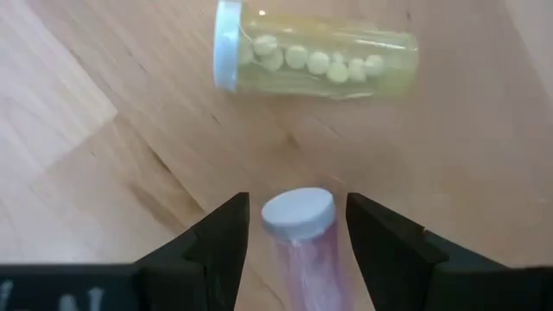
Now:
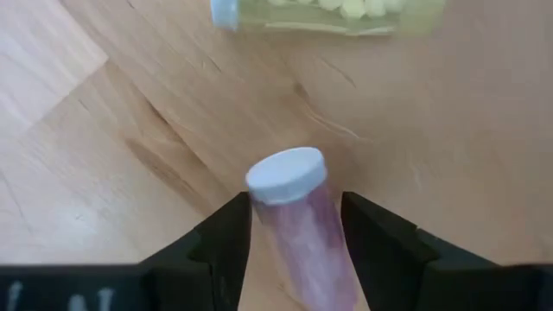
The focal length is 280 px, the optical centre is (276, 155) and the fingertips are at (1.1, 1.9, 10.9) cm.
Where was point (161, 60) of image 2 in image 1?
[166, 114]
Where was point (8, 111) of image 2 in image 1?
[23, 158]
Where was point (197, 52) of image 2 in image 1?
[200, 109]
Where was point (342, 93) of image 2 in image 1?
[330, 146]
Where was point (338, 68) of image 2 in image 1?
[326, 123]
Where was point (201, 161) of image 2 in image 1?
[199, 206]
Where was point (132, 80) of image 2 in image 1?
[139, 132]
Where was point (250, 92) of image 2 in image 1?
[246, 143]
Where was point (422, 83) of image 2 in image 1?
[403, 138]
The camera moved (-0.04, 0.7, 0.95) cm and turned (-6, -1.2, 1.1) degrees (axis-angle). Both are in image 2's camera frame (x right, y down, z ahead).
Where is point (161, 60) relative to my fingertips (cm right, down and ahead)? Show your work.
Same point in image 1: (166, 114)
Lens distortion: small
Without the rotation = (166, 114) rotated by (6, 1.2, -1.1) degrees = (169, 86)
Shift in y = 86 - 60 = 26 px
Pixels from centre = 86 - 155 = -69 px
Depth = (focal length * move down - pixels from centre * move ahead) / shift = (280 * 0.7 - (-69) * 0.95) / 26 = (196 - (-65.55)) / 26 = 261.55 / 26 = 10.1 cm
Right of the camera = (x - centre x) * depth / focal length = (161 - 276) * 10.1 / 280 = -4.1 cm
Down from the camera = (y - centre y) * depth / focal length = (60 - 155) * 10.1 / 280 = -3.4 cm
From the fingertips = (right, down, depth) - fingertips = (-4.1, -3.4, 10.1) - (1.1, 1.9, 10.9) = (-5.2, -5.3, -0.8) cm
Would the fingertips close on that exact spot? no
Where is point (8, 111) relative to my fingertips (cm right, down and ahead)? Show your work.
Same point in image 1: (23, 158)
Lens distortion: small
Without the rotation = (23, 158) rotated by (6, 1.2, -1.1) degrees = (32, 134)
Shift in x = 32 - 8 = 24 px
Pixels from centre = 32 - 276 = -244 px
Depth = (focal length * move right - pixels from centre * move ahead) / shift = (280 * (-0.04) - (-244) * 0.95) / 24 = (-11.2 - (-231.8)) / 24 = 220.6 / 24 = 9.2 cm
Right of the camera = (x - centre x) * depth / focal length = (8 - 276) * 9.2 / 280 = -8.8 cm
Down from the camera = (y - centre y) * depth / focal length = (111 - 155) * 9.2 / 280 = -1.4 cm
From the fingertips = (right, down, depth) - fingertips = (-8.8, -1.4, 9.2) - (1.1, 1.9, 10.9) = (-9.9, -3.3, -1.7) cm
Would the fingertips close on that exact spot? no
